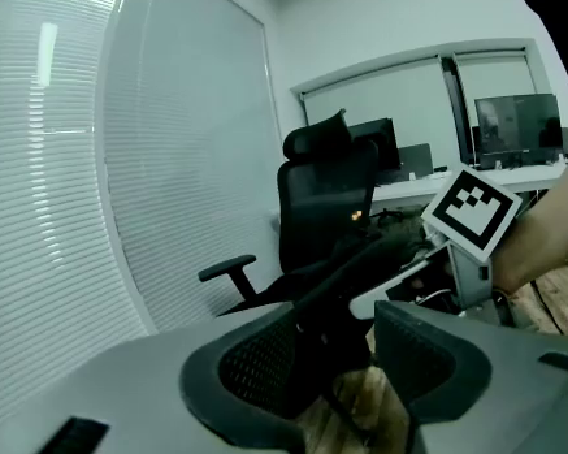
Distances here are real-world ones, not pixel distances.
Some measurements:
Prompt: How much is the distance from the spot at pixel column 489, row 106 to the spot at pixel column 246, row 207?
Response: 1709mm

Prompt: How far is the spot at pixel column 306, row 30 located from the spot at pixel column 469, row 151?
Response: 1988mm

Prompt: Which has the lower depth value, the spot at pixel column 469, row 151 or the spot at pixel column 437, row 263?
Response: the spot at pixel column 437, row 263

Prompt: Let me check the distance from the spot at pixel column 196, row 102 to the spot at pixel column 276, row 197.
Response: 813mm

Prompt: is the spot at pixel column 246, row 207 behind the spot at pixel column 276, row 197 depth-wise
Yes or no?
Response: no

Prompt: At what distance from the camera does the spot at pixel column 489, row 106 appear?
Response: 660mm

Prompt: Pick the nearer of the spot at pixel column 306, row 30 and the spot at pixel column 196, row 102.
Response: the spot at pixel column 196, row 102

